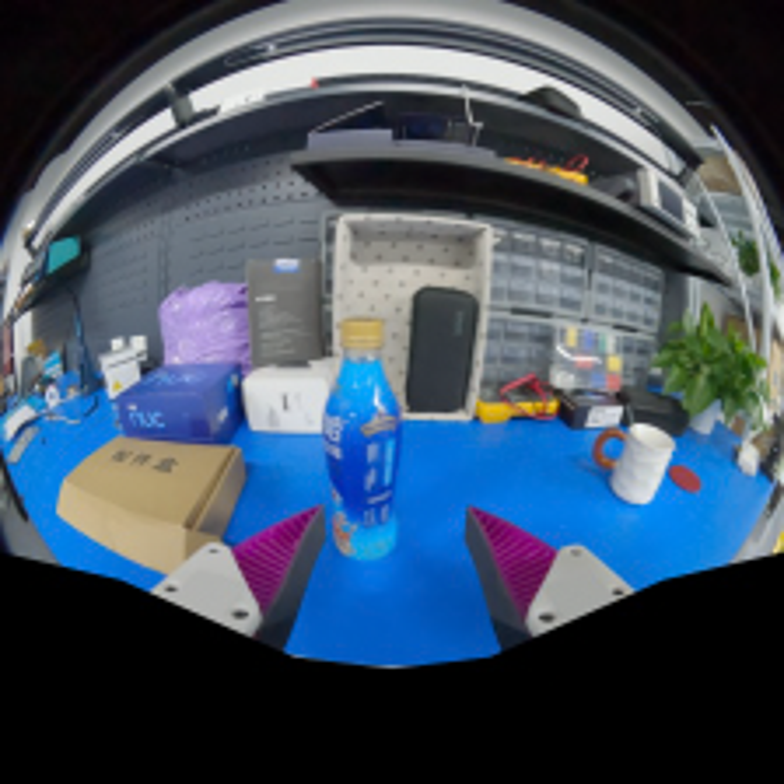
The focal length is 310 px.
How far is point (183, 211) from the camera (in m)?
0.629
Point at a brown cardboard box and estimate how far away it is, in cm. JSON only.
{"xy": [148, 498], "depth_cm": 20.6}
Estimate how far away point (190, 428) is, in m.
0.374
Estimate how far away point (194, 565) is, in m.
0.073
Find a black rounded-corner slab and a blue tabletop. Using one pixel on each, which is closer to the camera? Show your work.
Black rounded-corner slab: pixel (442, 351), depth ≈ 50.2 cm
Blue tabletop: pixel (421, 614), depth ≈ 20.1 cm
Comparison: 20.1 < 50.2
Answer: blue tabletop
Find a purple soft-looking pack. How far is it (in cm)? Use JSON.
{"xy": [208, 327], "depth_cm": 51.1}
